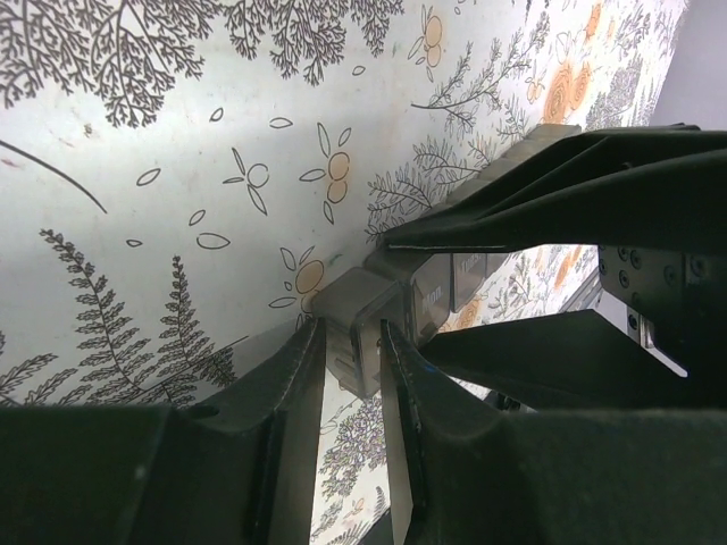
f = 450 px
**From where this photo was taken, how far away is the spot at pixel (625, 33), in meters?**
0.331

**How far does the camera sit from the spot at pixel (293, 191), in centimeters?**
12.8

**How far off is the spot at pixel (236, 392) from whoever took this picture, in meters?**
0.085

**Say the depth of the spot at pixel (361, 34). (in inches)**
5.0

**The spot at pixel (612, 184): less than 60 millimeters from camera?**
No

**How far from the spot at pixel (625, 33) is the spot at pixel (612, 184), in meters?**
0.314

